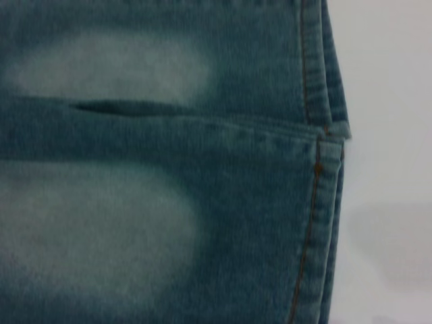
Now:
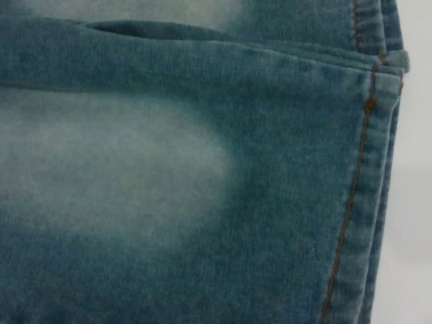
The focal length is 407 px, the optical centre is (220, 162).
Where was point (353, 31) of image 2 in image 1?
[303, 103]
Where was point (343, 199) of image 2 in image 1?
[298, 253]
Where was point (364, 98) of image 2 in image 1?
[312, 163]
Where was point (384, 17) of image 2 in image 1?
[330, 90]
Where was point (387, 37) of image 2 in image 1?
[332, 107]
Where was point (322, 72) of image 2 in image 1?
[275, 142]
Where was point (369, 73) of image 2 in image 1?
[314, 142]
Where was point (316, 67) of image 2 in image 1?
[269, 138]
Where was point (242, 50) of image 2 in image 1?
[206, 124]
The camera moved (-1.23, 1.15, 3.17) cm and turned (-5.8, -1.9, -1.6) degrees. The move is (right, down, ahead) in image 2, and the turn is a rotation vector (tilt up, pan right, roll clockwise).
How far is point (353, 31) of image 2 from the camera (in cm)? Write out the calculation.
Same point in image 1: (303, 103)
Lens distortion: small
Corrected for the turn = (303, 103) rotated by (5.8, 1.9, 1.6) degrees = (321, 62)
Parallax in x = 321 − 353 = -32 px
Pixels from centre = 321 − 220 = 101 px
Depth = (focal length × move right − pixels from centre × move ahead) / parallax = (407 × (-1.23) − 101 × 3.17) / (-32) = (-500.61 − 320.17) / (-32) = -820.78 / (-32) = 25.6 cm
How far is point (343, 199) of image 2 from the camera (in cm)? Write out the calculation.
Same point in image 1: (298, 253)
Lens distortion: small
Corrected for the turn = (298, 253) rotated by (5.8, 1.9, 1.6) degrees = (309, 213)
Parallax in x = 309 − 343 = -34 px
Pixels from centre = 309 − 220 = 89 px
Depth = (focal length × move right − pixels from centre × move ahead) / parallax = (407 × (-1.23) − 89 × 3.17) / (-34) = (-500.61 − 282.13) / (-34) = -782.74 / (-34) = 23.0 cm
